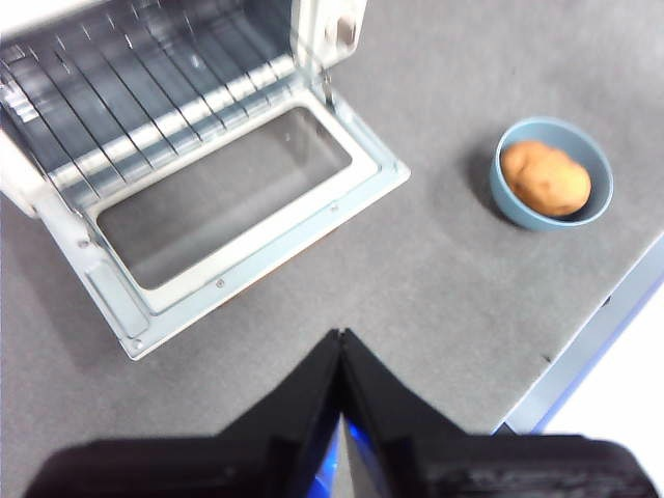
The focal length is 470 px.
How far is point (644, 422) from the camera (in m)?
0.440
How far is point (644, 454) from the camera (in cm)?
43.0
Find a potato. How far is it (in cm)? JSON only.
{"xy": [552, 184], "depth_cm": 45.1}
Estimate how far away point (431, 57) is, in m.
0.568
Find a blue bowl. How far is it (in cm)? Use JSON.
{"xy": [561, 135], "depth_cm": 48.6}
